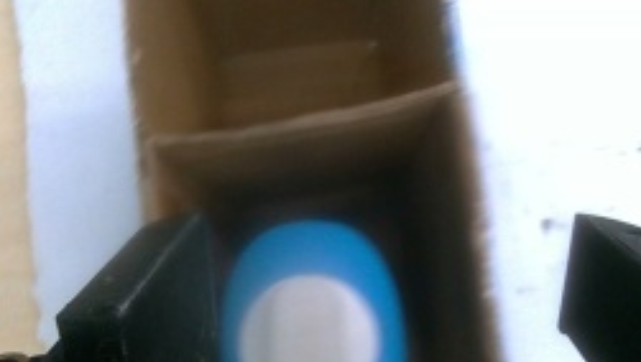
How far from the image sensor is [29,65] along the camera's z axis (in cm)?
36.2

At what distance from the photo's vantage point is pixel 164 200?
17.4 cm

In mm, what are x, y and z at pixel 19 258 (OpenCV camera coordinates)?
(-189, 49, 349)

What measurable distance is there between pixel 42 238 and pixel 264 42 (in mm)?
181

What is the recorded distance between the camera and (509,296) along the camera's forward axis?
31.4cm

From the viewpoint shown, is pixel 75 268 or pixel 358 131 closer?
pixel 358 131

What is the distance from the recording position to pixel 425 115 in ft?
0.620

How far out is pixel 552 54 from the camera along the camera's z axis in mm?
342

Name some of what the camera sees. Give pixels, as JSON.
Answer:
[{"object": "bottle", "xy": [312, 355]}, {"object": "brown box walls", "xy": [305, 115]}]

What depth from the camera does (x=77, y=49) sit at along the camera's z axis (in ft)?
1.184

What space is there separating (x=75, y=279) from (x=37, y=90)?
122 millimetres

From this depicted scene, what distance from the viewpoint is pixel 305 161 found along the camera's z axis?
0.215 m

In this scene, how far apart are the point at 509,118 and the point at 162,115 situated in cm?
22.1

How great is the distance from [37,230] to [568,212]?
12.68 inches

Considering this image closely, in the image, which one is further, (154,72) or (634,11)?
(634,11)

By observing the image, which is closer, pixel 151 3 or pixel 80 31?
pixel 151 3

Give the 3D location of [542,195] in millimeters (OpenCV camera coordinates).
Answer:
(132, 9, 325)

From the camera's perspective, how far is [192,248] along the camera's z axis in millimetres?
94
